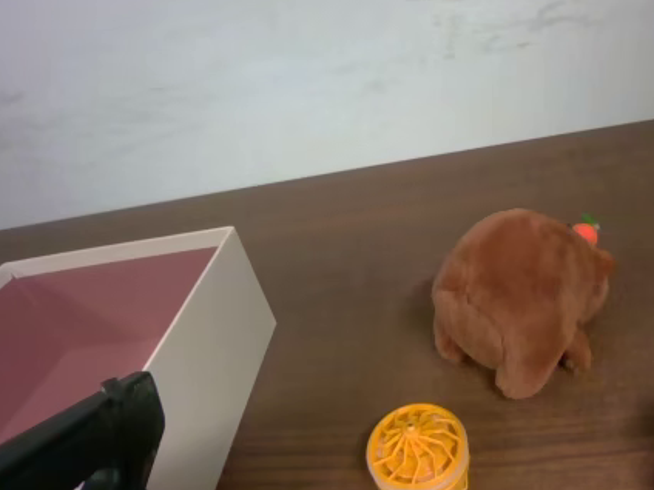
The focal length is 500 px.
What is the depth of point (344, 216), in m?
0.544
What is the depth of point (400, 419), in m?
0.271
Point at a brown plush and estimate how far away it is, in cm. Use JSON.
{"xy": [520, 285], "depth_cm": 27.6}
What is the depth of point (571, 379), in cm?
30.0
